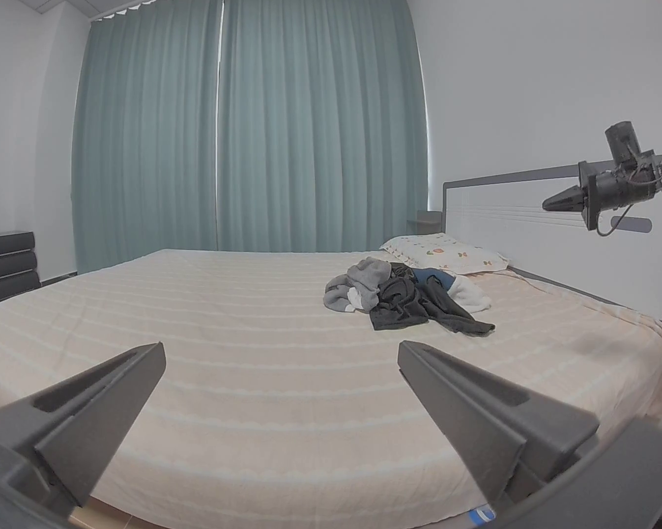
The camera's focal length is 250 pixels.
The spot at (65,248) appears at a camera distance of 164 cm.
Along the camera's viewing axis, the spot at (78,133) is 149 cm out.
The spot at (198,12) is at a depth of 138 cm.
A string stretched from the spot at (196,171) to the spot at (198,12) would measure 156 cm.
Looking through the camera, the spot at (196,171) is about 175 cm away.
